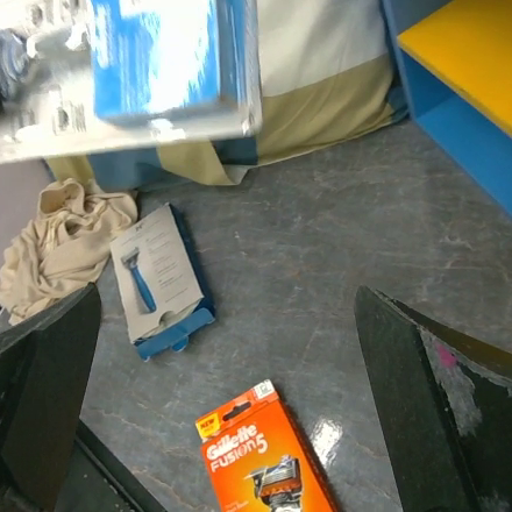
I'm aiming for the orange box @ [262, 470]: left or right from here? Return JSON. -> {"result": "right"}
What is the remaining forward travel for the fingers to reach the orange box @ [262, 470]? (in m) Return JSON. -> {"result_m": 0.029}
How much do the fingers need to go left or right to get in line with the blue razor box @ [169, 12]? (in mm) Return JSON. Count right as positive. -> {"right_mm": -25}
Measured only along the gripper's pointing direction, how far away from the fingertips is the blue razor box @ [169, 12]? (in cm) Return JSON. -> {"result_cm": 11.9}
